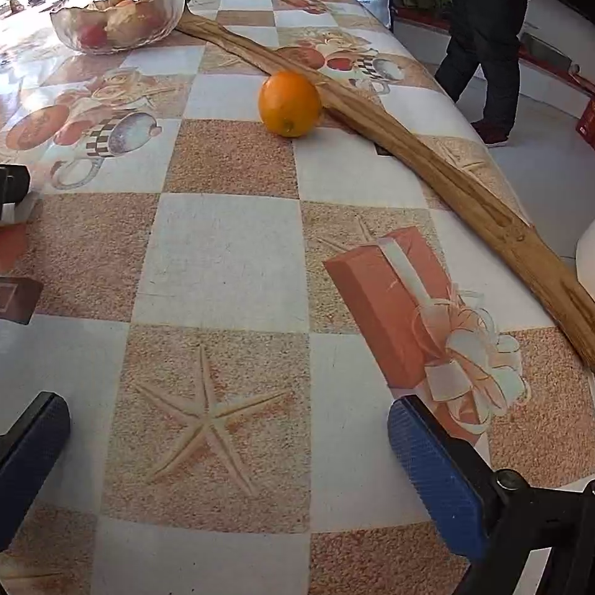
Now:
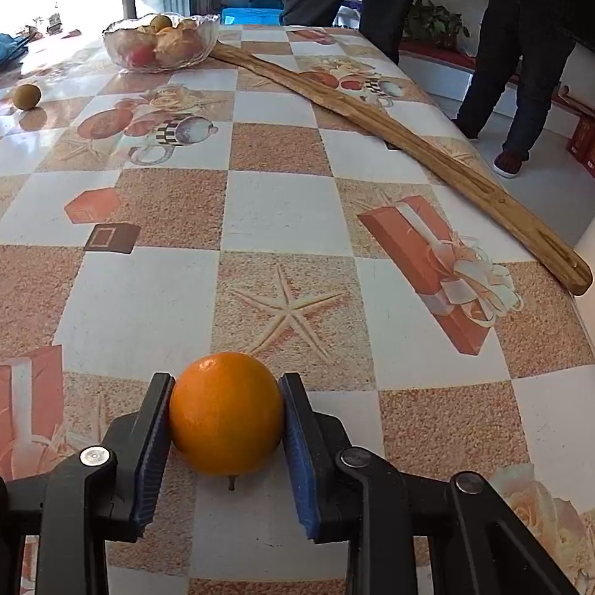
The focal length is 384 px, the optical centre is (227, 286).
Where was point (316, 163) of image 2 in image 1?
[279, 178]
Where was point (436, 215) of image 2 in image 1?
[432, 258]
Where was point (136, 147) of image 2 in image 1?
[60, 162]
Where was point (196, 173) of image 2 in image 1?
[121, 199]
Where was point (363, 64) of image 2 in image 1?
[358, 38]
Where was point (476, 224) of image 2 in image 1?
[483, 270]
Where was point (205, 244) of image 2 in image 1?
[113, 312]
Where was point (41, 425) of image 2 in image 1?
out of view
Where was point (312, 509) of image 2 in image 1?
on the gripper
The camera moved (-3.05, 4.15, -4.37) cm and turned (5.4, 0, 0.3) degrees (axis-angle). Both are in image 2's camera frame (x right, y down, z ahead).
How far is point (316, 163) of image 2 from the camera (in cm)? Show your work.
In image 1: (279, 178)
Lens distortion: too large to triangulate
Depth by eye ≈ 22.3 cm
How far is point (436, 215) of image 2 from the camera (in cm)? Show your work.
In image 1: (432, 258)
Lens distortion: too large to triangulate
Depth by eye ≈ 19.1 cm
